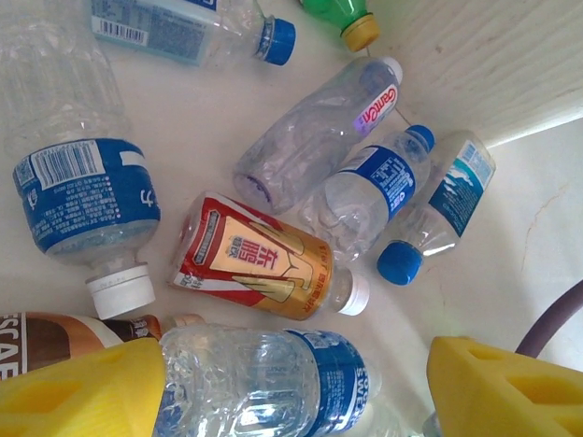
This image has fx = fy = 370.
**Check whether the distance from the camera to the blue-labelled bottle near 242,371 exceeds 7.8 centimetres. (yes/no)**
Yes.

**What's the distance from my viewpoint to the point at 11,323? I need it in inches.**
It's about 6.4 inches away.

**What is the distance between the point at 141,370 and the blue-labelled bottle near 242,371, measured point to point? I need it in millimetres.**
Estimated: 107 millimetres.

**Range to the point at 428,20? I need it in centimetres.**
Approximately 29.2 centimetres.

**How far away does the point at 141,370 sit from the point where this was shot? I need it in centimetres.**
I'd say 8.2 centimetres.

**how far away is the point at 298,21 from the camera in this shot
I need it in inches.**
13.1 inches.

